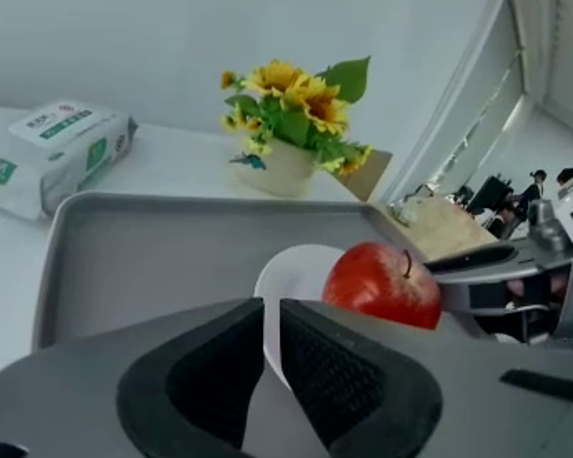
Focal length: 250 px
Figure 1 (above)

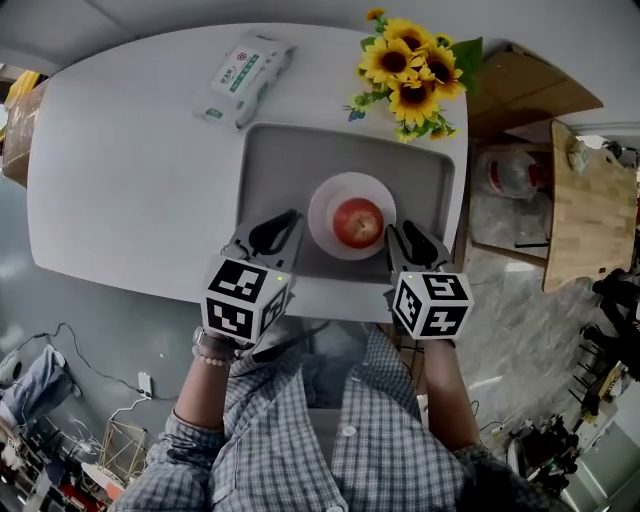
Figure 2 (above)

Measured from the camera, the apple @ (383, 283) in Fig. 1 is 15 centimeters away.
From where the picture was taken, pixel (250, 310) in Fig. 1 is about 10 centimeters away.
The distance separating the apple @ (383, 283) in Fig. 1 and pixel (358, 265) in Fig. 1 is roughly 2 centimeters.
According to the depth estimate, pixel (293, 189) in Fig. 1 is 33 centimeters from the camera.
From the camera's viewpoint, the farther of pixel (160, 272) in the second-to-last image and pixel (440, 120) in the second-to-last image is pixel (440, 120) in the second-to-last image.
